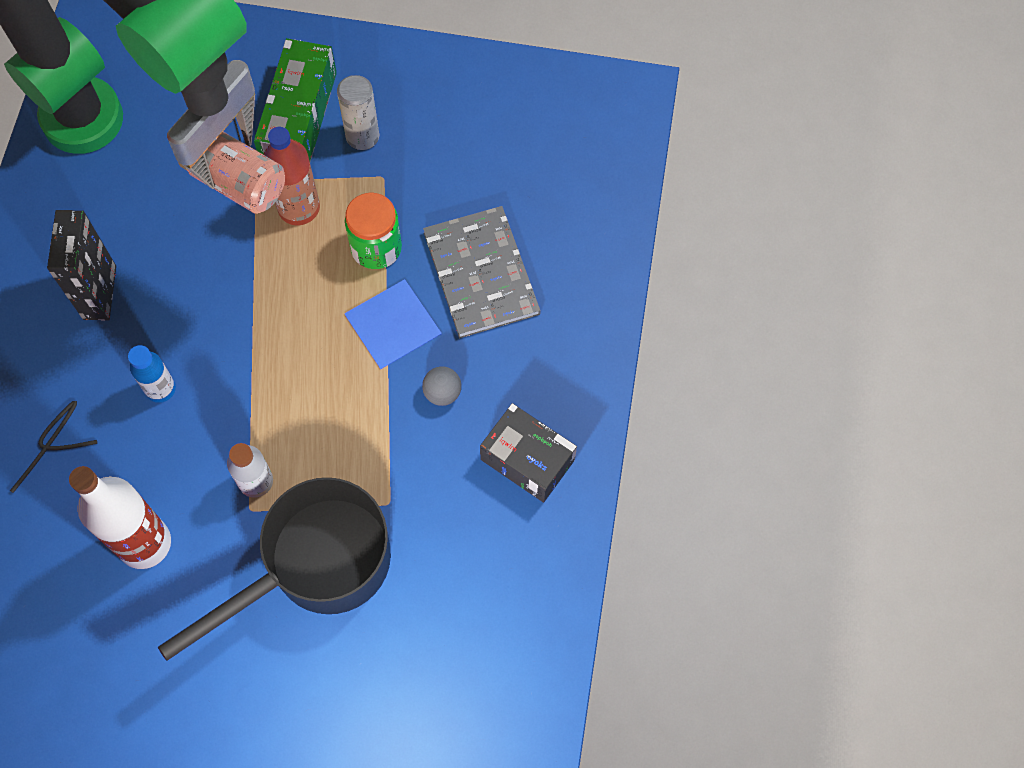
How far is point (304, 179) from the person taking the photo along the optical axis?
194.5 cm

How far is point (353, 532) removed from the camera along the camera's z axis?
6.134 feet

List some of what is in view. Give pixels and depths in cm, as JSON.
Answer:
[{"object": "tile", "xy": [392, 324], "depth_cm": 198.8}, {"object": "box", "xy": [298, 94], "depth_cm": 205.0}]

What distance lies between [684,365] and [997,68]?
1.074 metres

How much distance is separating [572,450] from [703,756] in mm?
958

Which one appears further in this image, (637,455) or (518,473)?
(637,455)

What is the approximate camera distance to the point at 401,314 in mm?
1994

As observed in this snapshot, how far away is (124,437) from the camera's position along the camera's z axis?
1.922m

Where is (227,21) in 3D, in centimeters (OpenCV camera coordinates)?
(-31.2, -39.8, 146.2)

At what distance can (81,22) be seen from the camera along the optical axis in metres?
2.182

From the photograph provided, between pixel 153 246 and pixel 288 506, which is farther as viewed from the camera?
pixel 153 246

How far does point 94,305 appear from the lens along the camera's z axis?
6.361ft

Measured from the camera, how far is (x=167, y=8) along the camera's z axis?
1434mm

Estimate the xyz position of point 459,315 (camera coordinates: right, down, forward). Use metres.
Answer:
(-0.078, -0.102, 1.981)

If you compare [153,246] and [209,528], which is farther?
[153,246]

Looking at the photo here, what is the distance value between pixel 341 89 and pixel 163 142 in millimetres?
324

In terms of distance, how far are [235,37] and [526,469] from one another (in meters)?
0.699

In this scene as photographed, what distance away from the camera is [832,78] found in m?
3.091
